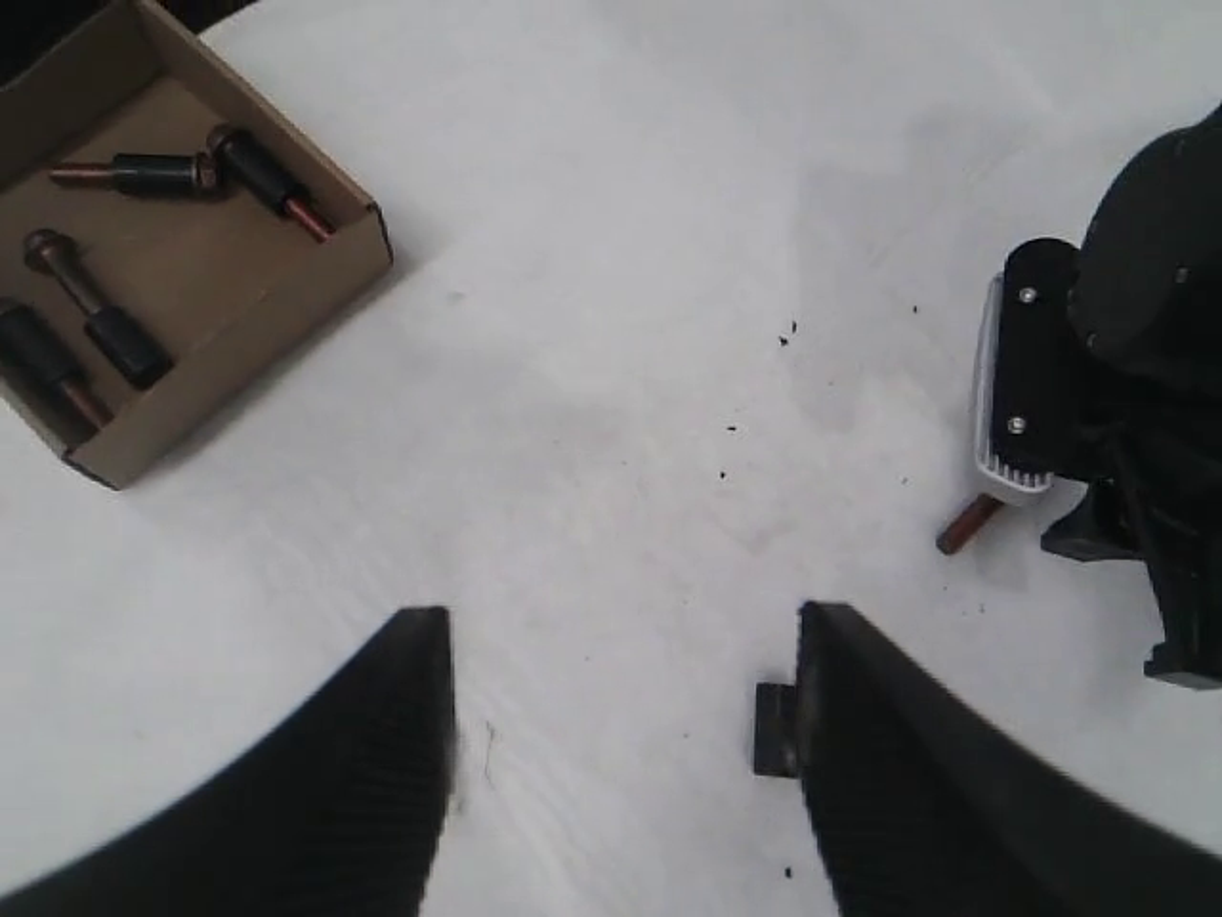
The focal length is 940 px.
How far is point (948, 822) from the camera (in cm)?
7.1
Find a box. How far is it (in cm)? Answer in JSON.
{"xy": [226, 281], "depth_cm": 40.9}
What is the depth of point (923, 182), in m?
0.458
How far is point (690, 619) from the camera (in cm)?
38.3
